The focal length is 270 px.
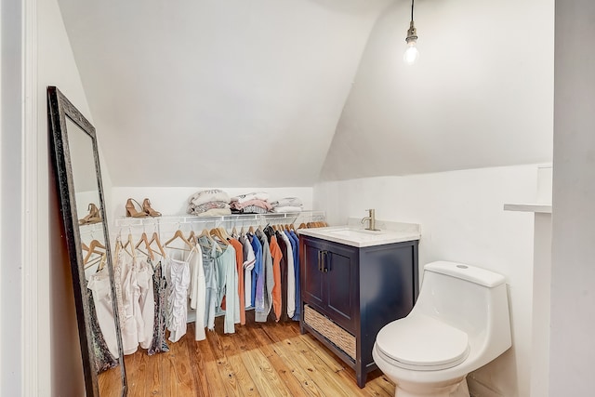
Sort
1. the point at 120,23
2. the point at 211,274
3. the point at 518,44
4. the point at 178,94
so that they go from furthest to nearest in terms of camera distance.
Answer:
1. the point at 211,274
2. the point at 178,94
3. the point at 120,23
4. the point at 518,44

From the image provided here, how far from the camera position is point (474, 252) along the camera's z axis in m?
1.72

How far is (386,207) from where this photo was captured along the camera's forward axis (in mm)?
2332

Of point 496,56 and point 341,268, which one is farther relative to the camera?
point 341,268

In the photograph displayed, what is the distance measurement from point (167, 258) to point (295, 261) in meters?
1.10

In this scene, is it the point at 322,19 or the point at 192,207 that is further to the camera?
the point at 192,207

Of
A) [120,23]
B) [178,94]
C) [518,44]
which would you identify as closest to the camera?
[518,44]

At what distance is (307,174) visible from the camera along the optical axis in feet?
10.0

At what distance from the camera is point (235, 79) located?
76.0 inches

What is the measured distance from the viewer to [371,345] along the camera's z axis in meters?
1.81

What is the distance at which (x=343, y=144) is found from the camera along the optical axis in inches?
102

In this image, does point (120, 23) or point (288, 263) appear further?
point (288, 263)

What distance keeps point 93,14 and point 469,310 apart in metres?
2.59

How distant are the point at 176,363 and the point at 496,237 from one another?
2304 mm

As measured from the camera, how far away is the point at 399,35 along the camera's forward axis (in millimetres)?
1675

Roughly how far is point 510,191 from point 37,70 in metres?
2.22

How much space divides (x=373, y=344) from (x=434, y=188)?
3.79 feet

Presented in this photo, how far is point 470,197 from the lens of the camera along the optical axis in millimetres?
1739

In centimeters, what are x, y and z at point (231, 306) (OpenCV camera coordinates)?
(-55, 91, 231)

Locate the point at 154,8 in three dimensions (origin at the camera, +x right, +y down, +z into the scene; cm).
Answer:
(-77, -102, 148)

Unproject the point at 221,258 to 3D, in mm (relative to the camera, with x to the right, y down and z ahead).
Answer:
(-637, 508, 2305)

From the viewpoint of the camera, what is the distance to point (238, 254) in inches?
93.0

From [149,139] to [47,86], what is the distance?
43.4 inches
